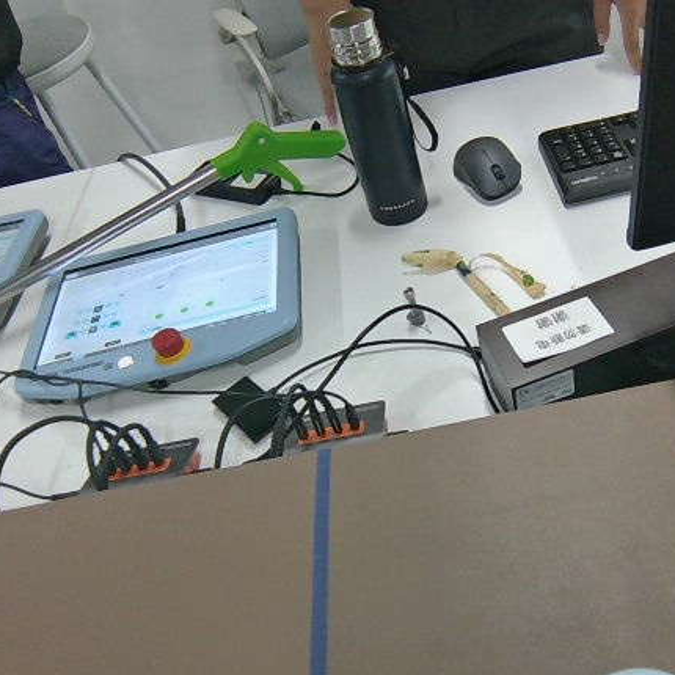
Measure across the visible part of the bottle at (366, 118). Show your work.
Actual span ≈ 6.6 cm
Endpoints: (345, 124), (405, 109)
Apparent span = √((405 − 345)² + (124 − 109)²) = 62 px
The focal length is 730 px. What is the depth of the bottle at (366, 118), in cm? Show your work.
Depth = focal length × actual span ÷ apparent span = 730 × 6.6 ÷ 62 = 77.7 cm
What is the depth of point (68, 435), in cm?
71.0
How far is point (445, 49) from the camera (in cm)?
103.2
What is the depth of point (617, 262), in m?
0.739
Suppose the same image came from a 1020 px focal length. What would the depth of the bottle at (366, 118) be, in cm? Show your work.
Depth = focal length × actual span ÷ apparent span = 1020 × 6.6 ÷ 62 = 108.6 cm
